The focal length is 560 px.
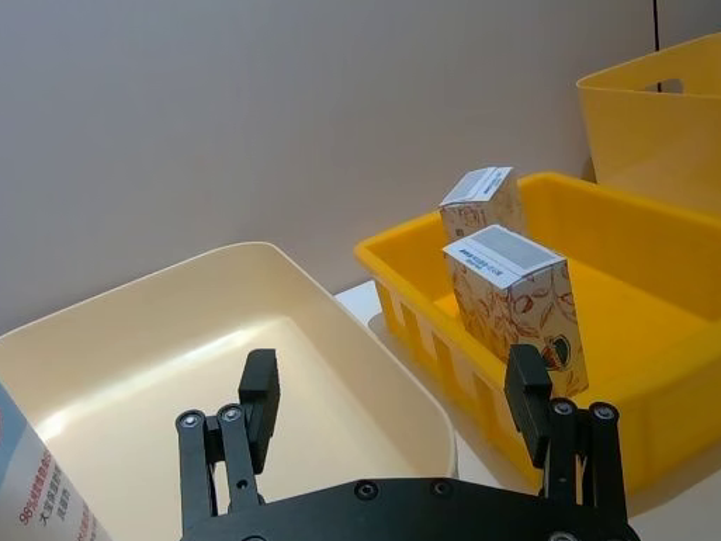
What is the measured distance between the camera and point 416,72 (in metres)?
0.472

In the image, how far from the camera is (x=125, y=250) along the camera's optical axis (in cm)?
44.0

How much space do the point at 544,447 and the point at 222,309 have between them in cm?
36.2

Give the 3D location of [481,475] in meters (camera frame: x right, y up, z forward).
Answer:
(0.063, -0.107, 0.288)

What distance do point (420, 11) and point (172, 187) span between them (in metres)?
0.250

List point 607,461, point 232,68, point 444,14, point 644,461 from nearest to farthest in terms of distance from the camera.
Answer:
point 607,461, point 644,461, point 232,68, point 444,14

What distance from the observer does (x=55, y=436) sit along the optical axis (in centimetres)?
42.0

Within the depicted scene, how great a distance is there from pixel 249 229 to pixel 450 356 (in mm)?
231

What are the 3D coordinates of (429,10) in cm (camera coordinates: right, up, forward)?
(5.8, 21.9, 45.8)

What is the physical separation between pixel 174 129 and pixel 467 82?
0.837 feet

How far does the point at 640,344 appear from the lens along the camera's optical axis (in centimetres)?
33.6

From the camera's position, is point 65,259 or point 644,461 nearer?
point 644,461

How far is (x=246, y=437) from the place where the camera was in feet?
0.510

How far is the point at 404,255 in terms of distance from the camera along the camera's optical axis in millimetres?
423

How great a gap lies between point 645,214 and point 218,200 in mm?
317

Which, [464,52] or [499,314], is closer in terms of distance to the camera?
[499,314]

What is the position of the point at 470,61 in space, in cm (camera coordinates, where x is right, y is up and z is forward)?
(9.8, 18.6, 48.6)

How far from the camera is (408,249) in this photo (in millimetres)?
423

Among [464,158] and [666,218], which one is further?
[464,158]

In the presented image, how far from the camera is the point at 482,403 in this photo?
28.2 centimetres

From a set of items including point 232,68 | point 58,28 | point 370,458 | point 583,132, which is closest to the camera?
point 370,458

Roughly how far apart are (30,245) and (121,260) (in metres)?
0.064

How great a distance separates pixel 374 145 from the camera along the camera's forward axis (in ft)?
1.581
